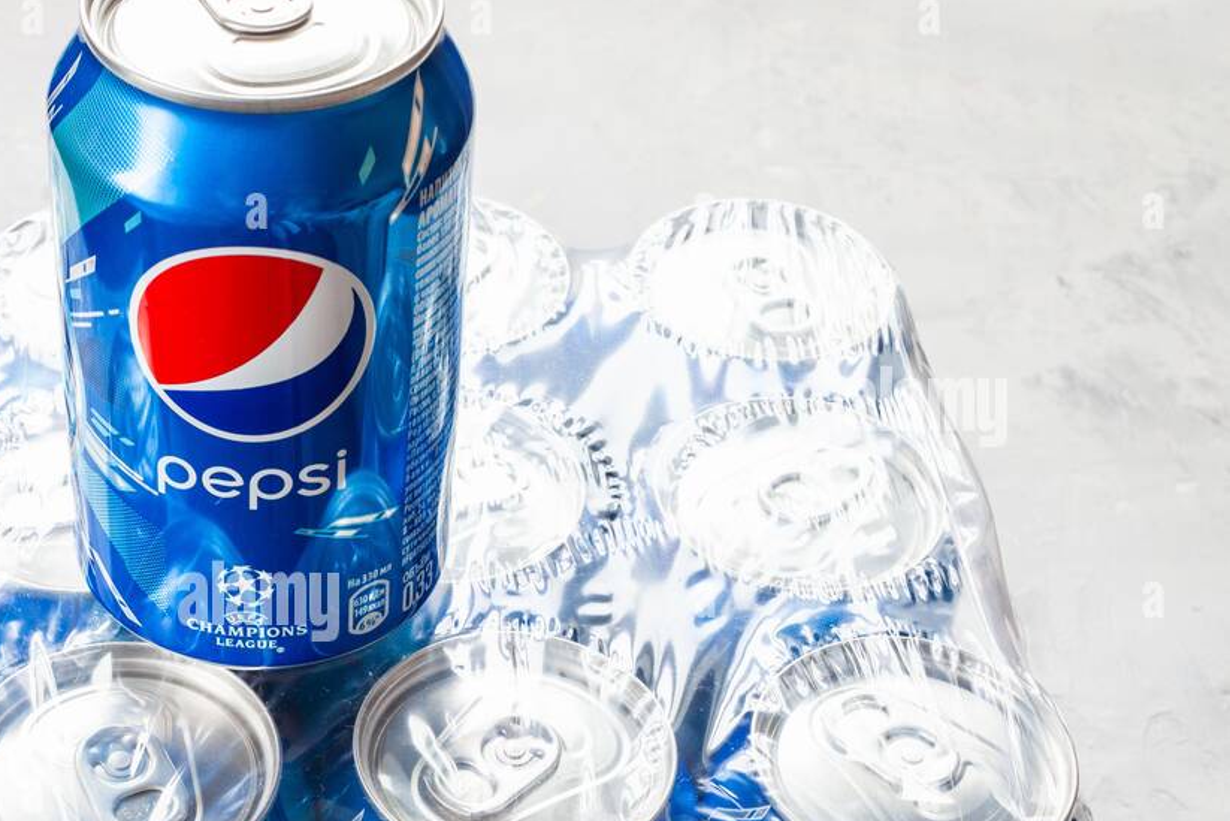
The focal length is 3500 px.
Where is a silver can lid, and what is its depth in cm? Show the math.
Position in the image: (260, 11)
Edge pixels: (82, 14), (440, 11)
Apparent span = √((440 - 82)² + (14 - 11)²) = 358 px
True span ≈ 5.4 cm
Depth = focal length · true span / apparent span = 3500 · 5.4 / 358 = 52.8 cm
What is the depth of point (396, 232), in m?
0.52
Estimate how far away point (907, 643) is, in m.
0.59
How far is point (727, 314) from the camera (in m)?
0.65
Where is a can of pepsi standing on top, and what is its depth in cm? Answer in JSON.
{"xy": [259, 278], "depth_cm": 51.6}
